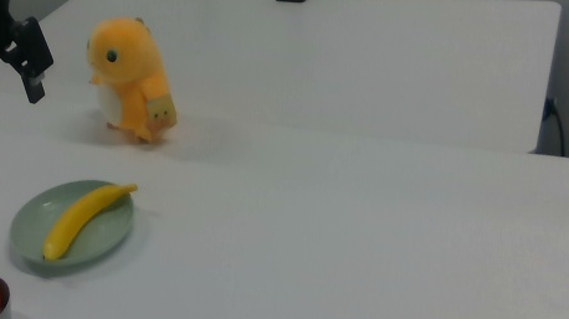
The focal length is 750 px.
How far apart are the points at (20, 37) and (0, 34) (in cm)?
3.0
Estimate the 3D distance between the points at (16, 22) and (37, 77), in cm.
7.1
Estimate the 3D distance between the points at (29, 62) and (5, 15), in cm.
5.6
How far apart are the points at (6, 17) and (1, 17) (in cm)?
0.7
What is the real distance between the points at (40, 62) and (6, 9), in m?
0.067
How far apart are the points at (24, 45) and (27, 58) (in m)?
0.017
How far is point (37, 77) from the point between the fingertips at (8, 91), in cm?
6.2
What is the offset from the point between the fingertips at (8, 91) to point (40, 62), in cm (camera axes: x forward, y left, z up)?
-6.8, -5.2, 2.6
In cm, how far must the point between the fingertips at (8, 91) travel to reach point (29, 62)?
8.9
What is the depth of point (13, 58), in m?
0.832
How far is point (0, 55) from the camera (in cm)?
83.3
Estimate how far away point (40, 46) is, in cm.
82.4
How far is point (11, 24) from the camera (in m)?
0.814
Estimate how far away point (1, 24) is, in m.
0.813
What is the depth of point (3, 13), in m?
0.811
